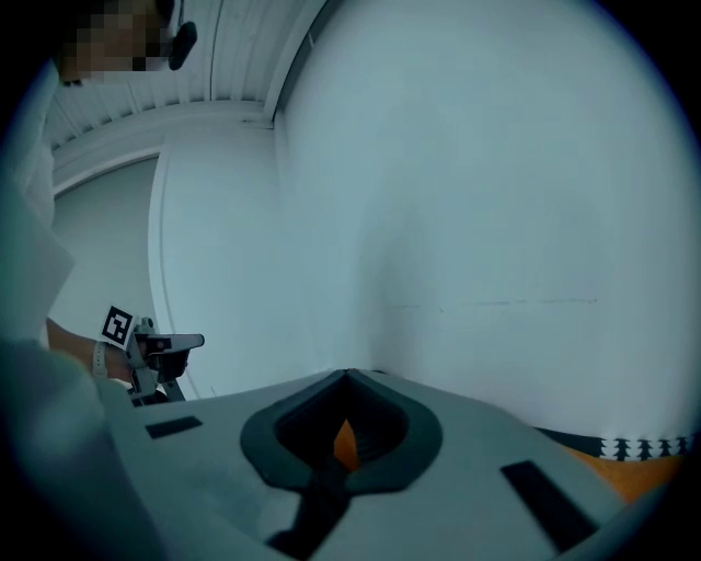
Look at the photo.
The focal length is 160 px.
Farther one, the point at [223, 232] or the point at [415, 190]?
point at [223, 232]

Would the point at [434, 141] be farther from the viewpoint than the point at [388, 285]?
No

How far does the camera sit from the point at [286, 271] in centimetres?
112.6

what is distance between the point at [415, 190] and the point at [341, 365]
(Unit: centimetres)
89.6

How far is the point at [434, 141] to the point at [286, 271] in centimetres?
108.9

